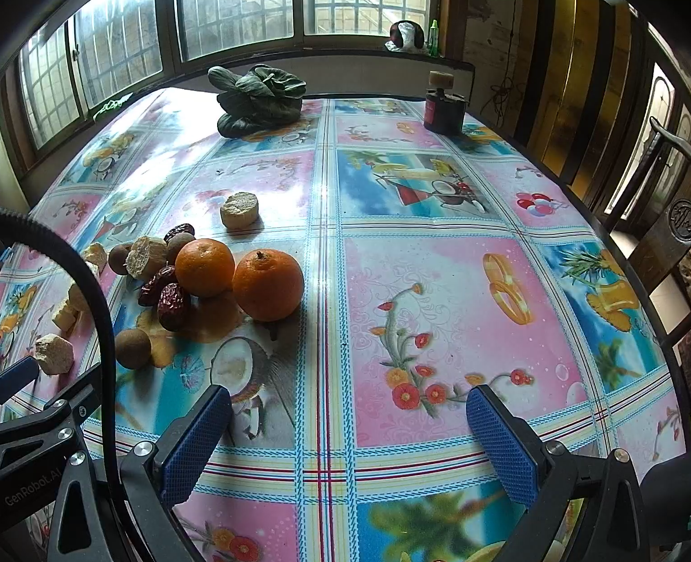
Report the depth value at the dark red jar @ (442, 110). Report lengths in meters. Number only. 0.311
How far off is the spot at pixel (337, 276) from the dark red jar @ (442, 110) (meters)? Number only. 0.312
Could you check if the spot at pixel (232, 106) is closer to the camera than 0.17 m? No
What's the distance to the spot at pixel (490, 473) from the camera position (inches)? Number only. 3.2
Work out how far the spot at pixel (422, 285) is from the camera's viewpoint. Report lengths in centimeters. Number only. 14.9
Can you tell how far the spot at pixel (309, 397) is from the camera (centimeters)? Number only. 10.9
